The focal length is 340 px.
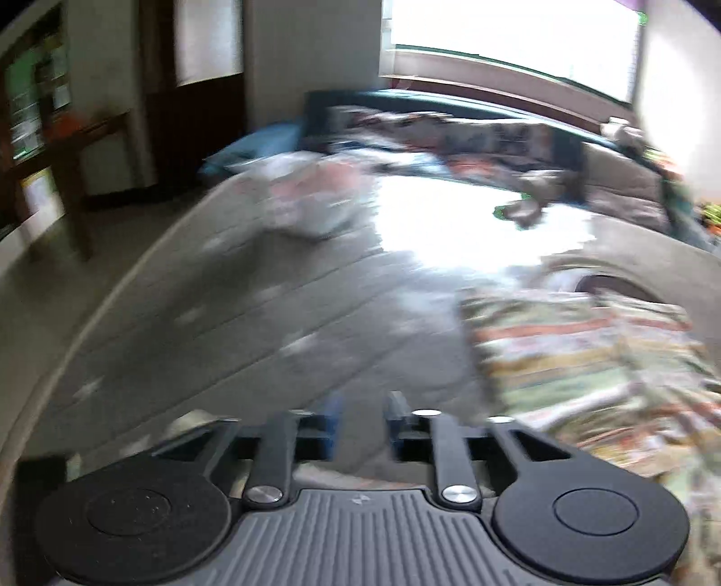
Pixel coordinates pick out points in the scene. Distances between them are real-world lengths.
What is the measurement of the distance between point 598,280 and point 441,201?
0.811 feet

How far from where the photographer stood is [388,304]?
0.29 m

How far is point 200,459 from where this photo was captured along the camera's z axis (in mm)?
68

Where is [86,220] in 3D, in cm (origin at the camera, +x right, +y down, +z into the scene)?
(-228.6, -79.5, 197.2)

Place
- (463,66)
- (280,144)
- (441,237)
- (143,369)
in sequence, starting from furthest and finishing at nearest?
(463,66) → (280,144) → (441,237) → (143,369)

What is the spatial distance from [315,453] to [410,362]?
0.16m

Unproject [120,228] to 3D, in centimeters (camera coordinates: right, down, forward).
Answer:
(-167.0, -60.8, 181.0)

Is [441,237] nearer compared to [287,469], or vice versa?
[287,469]

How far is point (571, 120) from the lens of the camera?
1.60 meters

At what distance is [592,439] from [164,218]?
2.35 meters

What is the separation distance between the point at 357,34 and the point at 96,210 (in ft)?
8.07

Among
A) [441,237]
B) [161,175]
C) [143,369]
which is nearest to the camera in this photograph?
[143,369]

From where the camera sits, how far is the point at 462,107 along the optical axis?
56.06 inches

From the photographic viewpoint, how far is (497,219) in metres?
0.43

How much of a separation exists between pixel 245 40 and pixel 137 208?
4.802 feet

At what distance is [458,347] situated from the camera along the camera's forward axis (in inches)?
9.99

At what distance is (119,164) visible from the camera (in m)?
1.83

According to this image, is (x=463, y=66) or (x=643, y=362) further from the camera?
(x=463, y=66)

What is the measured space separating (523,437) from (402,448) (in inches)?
1.40

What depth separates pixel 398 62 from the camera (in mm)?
1786

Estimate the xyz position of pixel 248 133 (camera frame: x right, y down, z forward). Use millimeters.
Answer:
(-686, -1094, 1709)

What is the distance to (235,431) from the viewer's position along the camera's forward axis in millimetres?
85

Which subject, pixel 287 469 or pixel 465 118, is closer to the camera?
pixel 287 469
